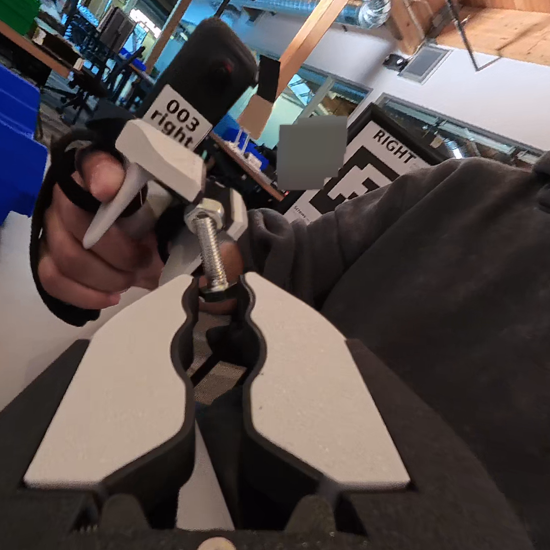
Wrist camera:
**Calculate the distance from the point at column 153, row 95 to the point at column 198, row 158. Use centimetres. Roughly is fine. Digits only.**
13

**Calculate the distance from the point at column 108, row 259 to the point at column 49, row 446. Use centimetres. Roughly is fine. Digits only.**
15

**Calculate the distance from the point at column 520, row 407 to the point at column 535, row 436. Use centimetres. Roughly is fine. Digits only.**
2

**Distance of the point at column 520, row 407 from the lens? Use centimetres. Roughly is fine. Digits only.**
33

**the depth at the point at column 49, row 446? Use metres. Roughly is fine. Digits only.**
0.06

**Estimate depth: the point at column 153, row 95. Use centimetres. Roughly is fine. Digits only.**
24

